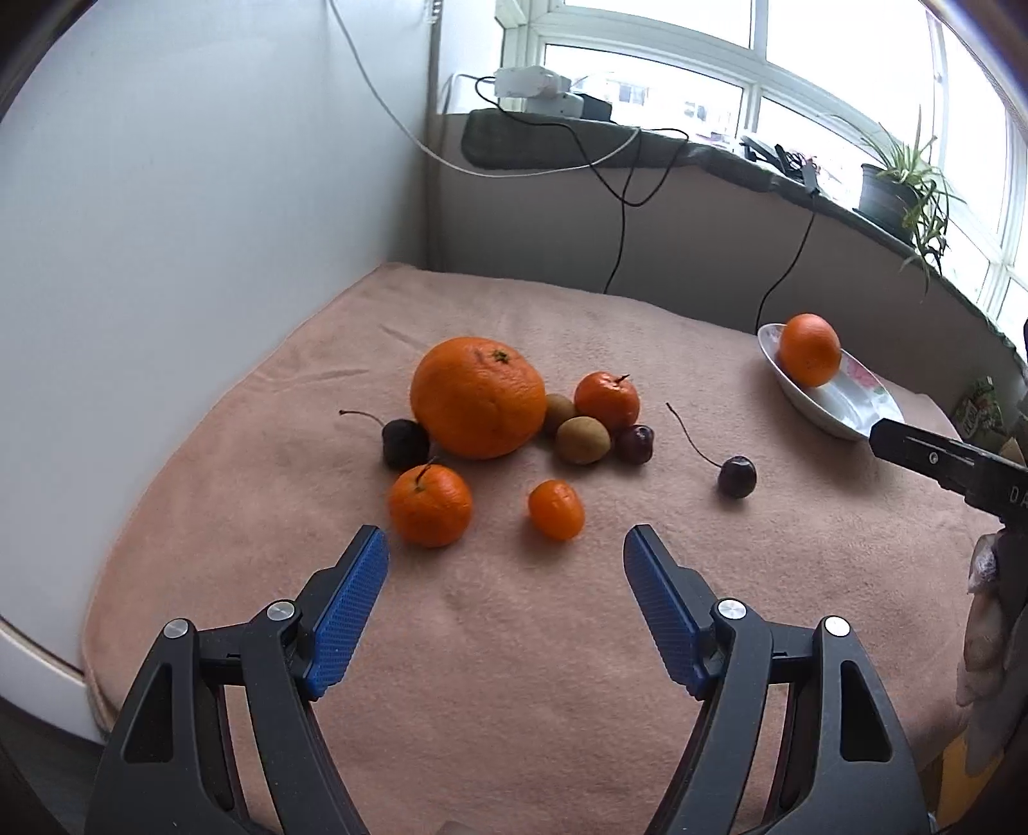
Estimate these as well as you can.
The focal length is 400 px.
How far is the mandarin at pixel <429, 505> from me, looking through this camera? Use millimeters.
160 mm
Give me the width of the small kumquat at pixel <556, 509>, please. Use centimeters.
2.5 cm
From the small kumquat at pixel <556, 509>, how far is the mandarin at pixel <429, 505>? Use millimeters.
56 mm
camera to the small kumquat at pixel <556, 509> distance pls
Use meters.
0.172 m
